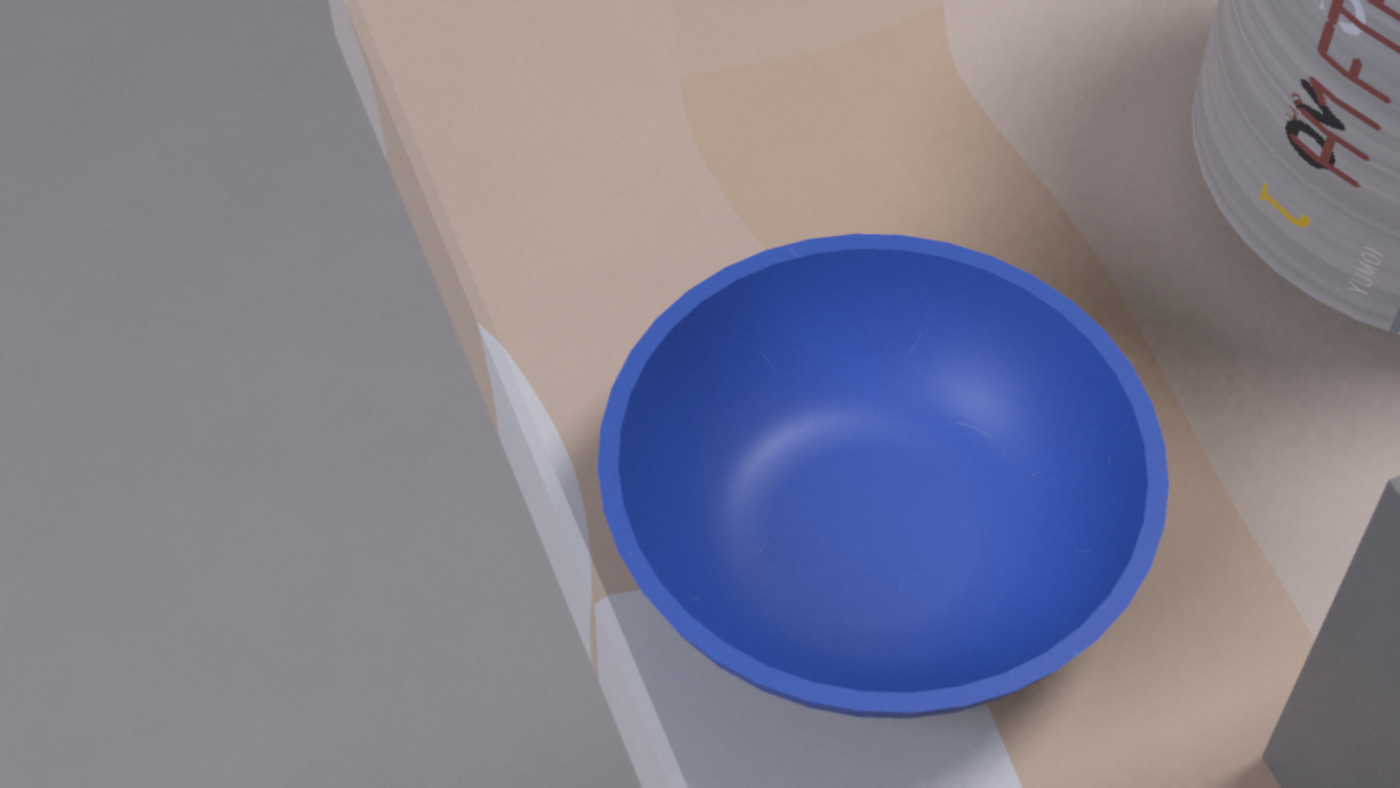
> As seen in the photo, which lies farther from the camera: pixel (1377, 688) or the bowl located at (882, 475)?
bowl located at (882, 475)
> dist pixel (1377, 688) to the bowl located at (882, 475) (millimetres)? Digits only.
90
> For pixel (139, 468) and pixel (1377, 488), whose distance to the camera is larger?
pixel (139, 468)
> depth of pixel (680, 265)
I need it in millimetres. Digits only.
392
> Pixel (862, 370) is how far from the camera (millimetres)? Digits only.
370
